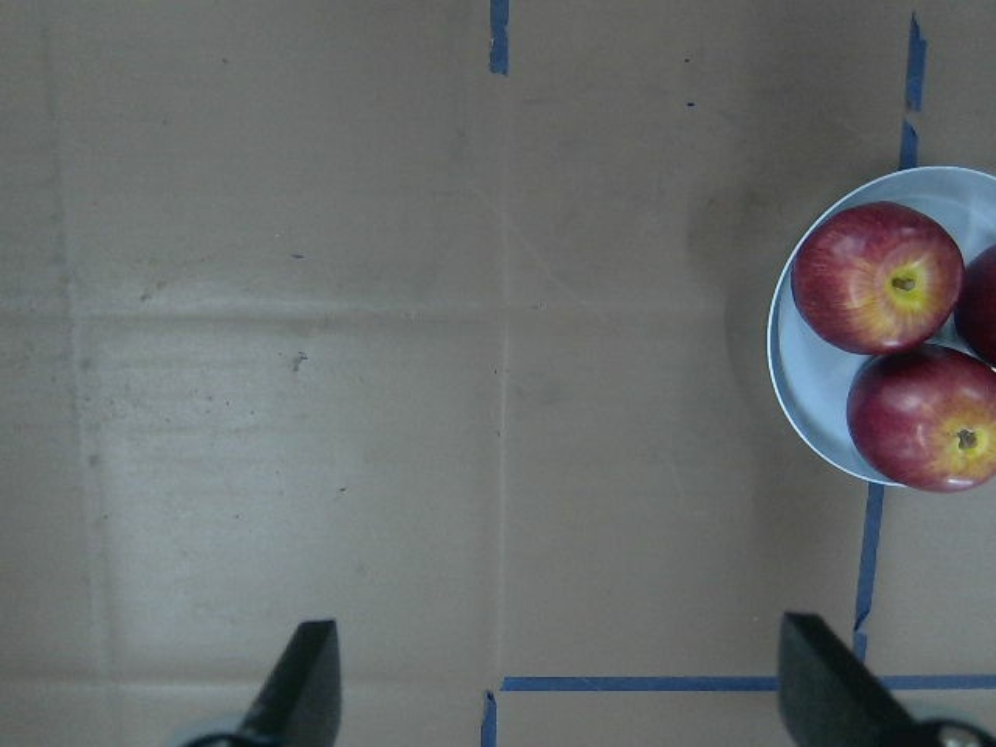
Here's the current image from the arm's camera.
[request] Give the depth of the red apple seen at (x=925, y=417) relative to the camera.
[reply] Approximately 0.370 metres
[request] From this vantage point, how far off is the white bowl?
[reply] Approximately 0.420 metres
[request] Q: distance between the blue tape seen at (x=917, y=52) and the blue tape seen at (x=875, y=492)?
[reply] Approximately 0.257 metres
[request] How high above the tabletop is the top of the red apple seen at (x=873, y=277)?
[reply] Approximately 0.069 metres
